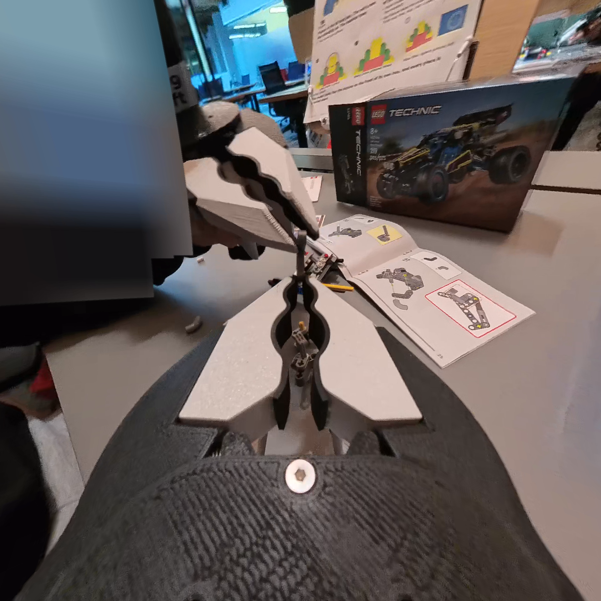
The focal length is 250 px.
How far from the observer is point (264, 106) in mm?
4619

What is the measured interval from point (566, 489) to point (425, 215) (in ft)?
1.014

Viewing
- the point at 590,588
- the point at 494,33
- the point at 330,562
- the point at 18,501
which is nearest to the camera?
the point at 330,562

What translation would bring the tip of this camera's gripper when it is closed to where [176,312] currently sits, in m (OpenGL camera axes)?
(-0.149, -0.029, -0.150)

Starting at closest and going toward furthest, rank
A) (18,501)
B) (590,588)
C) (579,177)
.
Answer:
1. (590,588)
2. (18,501)
3. (579,177)

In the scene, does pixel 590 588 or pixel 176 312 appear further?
pixel 176 312

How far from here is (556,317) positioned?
0.207 m

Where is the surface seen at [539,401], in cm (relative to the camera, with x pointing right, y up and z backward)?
(15.7, -6.6, -16.6)

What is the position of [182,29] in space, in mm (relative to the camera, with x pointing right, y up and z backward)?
(-1815, 4151, -3864)

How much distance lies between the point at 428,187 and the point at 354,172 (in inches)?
4.50

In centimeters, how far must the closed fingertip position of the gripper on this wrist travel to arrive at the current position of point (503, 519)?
12.5

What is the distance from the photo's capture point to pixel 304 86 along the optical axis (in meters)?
1.999

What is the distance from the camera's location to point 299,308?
27.0 centimetres

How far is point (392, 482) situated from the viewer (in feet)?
0.160

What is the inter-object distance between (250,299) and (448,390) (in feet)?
0.818

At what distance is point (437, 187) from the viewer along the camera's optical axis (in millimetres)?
318

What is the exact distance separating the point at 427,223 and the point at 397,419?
1.146 feet

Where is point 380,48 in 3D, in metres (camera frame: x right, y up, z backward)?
(0.126, 0.397, -0.397)

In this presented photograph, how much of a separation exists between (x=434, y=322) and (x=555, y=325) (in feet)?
0.290

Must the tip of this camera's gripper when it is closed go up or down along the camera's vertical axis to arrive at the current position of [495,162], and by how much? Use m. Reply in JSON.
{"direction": "up", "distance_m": 0.131}

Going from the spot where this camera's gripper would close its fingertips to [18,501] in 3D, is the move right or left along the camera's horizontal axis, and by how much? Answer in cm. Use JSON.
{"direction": "left", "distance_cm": 21.1}

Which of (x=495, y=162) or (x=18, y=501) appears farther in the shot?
(x=495, y=162)

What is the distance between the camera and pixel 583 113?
4.079 feet

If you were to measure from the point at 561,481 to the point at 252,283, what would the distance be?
297 mm

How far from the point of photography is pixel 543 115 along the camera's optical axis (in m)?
0.226

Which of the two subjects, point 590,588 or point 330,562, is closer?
point 330,562

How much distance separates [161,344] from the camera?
0.881 ft
